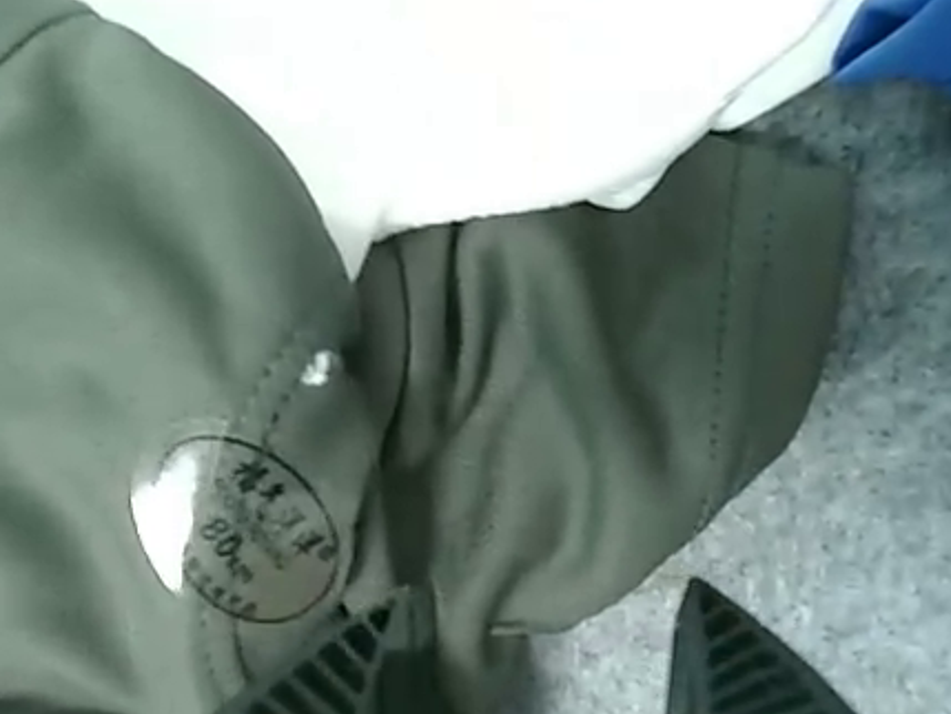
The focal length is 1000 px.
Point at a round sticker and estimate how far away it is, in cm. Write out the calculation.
Pixel: (233, 524)
Opposite edges: (149, 485), (333, 574)
Span in the image = √((333 − 149)² + (574 − 485)²) = 204 px
True span ≈ 2.9 cm
Depth = focal length × true span / span in the image = 1000 × 2.9 / 204 = 14.2 cm
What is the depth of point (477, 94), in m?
0.154
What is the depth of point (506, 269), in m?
0.165
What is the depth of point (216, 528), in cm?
14.0
